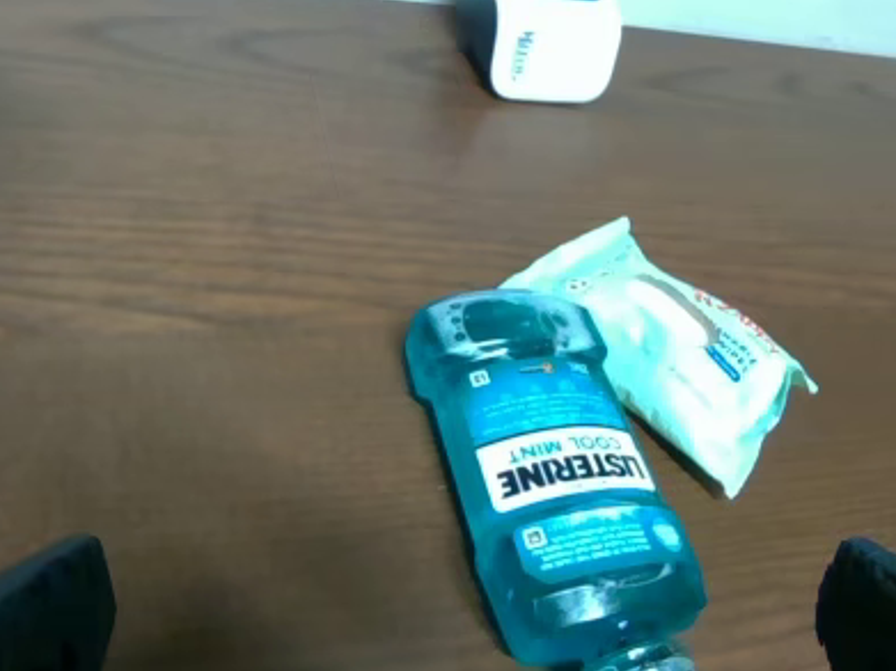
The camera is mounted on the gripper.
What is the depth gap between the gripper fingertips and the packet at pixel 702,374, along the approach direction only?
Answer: 0.177 m ahead.
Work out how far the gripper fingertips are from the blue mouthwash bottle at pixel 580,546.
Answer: Close to 0.129 m.
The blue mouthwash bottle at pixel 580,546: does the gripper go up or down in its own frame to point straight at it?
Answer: Move down.
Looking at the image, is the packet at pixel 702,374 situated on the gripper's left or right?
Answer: I'd say right.
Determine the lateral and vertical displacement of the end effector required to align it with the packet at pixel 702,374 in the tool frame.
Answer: Move 0.093 m right and 0.073 m down.
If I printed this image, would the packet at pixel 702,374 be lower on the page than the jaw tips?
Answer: No.
